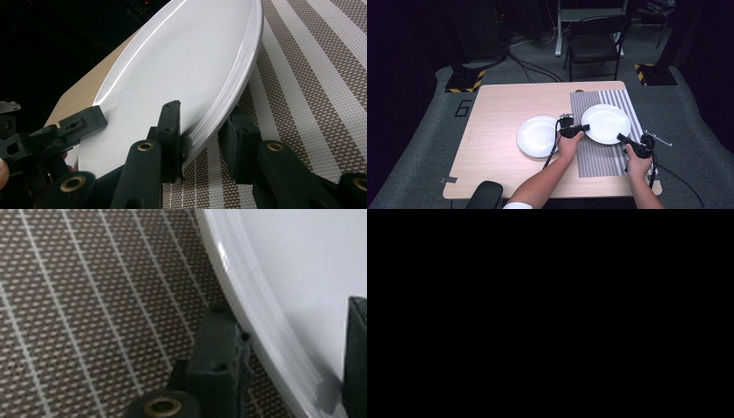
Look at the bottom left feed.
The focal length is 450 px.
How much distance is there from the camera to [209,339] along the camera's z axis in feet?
0.283

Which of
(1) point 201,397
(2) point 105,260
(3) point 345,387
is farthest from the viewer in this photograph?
(2) point 105,260

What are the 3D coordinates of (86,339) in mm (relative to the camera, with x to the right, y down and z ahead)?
(-26, 7, 133)

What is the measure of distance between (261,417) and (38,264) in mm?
84

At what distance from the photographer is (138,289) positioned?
15.1 cm

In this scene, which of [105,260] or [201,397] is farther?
[105,260]

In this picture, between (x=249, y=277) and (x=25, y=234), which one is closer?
(x=249, y=277)

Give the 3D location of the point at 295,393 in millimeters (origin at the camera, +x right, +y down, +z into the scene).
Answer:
(22, 16, 88)

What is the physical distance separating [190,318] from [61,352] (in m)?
0.046

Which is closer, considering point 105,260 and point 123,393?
point 123,393

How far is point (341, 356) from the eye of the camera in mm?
125

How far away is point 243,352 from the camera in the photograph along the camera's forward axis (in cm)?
8.7

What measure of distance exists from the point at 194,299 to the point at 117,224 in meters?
0.037

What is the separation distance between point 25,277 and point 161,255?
48 mm

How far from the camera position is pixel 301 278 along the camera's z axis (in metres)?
0.141

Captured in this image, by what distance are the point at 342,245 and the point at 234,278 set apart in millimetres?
95

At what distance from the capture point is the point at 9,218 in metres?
0.140

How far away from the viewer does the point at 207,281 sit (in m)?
0.170

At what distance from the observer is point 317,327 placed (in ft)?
0.424

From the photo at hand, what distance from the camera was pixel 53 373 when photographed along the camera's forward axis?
123 millimetres

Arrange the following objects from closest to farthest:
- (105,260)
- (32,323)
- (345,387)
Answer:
1. (345,387)
2. (32,323)
3. (105,260)

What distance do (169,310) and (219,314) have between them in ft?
0.192

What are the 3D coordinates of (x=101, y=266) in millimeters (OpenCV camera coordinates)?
(-25, -15, 149)
